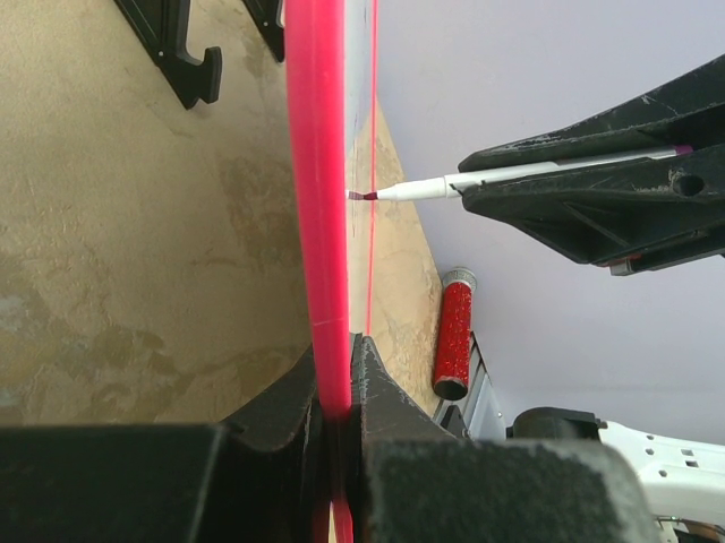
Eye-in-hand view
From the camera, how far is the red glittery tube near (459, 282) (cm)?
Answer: Around 64.3 cm
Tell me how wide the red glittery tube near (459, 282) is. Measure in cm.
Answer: Around 3.9 cm
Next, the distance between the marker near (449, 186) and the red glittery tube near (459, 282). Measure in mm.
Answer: Around 470 mm
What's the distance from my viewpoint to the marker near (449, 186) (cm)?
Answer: Around 18.6 cm
